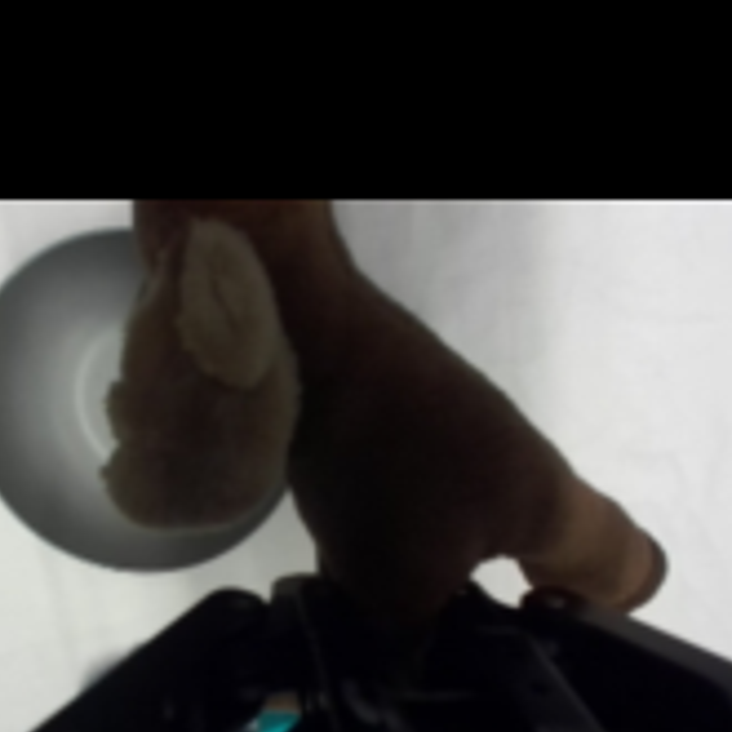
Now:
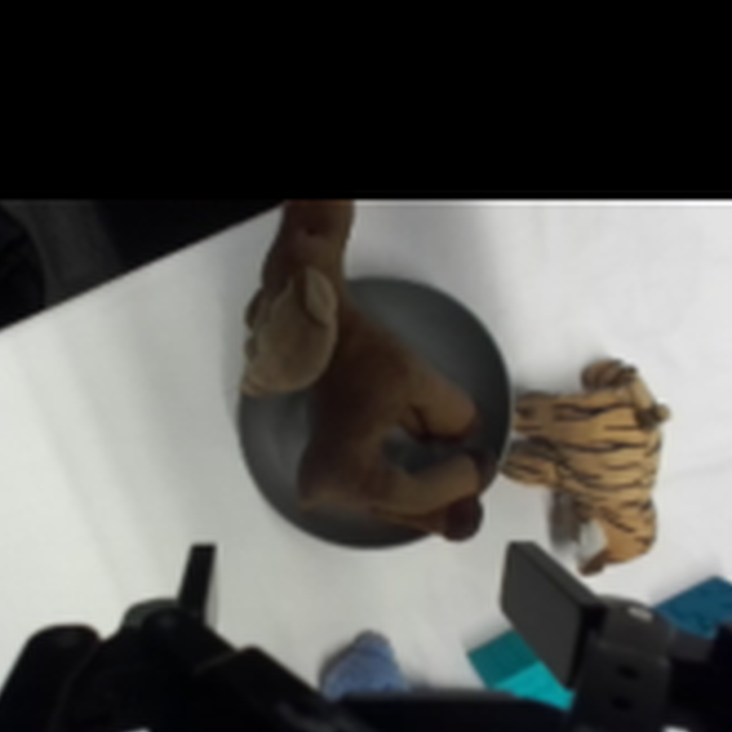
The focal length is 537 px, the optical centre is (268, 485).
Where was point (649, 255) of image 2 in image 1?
[533, 269]
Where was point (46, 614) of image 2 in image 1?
out of view
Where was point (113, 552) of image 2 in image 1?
out of view
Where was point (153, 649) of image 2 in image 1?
on the gripper
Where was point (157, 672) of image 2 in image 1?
on the gripper
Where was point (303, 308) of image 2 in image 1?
moved
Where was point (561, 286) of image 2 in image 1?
[431, 282]
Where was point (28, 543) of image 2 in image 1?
out of view
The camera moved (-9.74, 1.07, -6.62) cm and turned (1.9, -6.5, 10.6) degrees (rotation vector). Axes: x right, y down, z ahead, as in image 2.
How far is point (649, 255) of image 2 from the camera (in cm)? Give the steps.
Same point in image 1: (533, 269)
Lens distortion: small
Without the rotation = (533, 269) rotated by (-1.9, 6.5, -10.6) degrees = (562, 224)
Shift in x = 562 - 649 = -87 px
Pixels from centre = 562 - 268 = 294 px
Depth = (focal length * move right - pixels from centre * move ahead) / shift = (537 * (-9.74) - 294 * (-6.62)) / (-87) = (-5230.38 - (-1946.28)) / (-87) = -3284.1 / (-87) = 37.7 cm
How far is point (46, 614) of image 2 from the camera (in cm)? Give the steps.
Same point in image 1: out of view, so can't triangulate
Depth: about 44.9 cm
